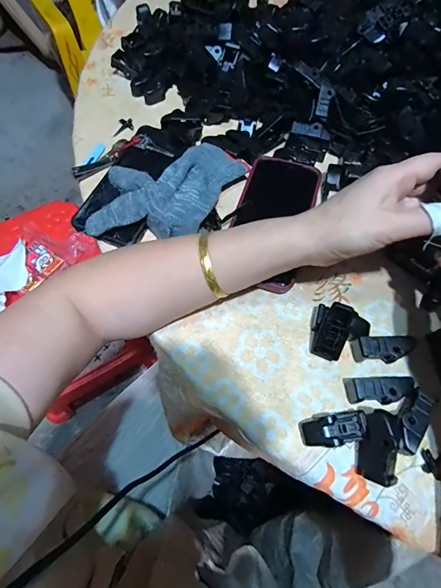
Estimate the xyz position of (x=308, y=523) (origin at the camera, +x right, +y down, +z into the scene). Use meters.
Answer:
(0.135, 0.351, 0.595)

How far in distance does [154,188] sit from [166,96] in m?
0.201

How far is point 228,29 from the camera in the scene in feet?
1.445

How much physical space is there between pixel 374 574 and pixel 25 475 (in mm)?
471

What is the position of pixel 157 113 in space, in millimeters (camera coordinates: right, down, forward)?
(-85, -244, 464)

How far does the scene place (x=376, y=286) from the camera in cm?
36.0

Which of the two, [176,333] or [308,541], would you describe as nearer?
[176,333]

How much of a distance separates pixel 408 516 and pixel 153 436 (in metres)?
0.337

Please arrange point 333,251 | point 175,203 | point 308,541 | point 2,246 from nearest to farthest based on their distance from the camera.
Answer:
point 333,251, point 175,203, point 308,541, point 2,246

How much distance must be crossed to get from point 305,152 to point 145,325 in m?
0.276

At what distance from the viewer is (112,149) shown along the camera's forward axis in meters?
0.421

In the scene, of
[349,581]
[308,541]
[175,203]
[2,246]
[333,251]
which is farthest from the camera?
[2,246]

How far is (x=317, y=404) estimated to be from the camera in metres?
0.313

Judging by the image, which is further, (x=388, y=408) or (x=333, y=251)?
(x=388, y=408)

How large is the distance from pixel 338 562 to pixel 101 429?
36.1 cm

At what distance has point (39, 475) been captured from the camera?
0.725 feet

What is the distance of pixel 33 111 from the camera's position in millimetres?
1629

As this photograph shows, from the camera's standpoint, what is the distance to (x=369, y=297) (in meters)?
0.354

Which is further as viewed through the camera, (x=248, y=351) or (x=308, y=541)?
(x=308, y=541)

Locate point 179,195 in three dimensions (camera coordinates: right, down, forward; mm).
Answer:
(-41, -99, 350)

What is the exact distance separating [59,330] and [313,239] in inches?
8.33

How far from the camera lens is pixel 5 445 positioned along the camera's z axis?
0.667 feet

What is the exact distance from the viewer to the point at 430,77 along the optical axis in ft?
1.313
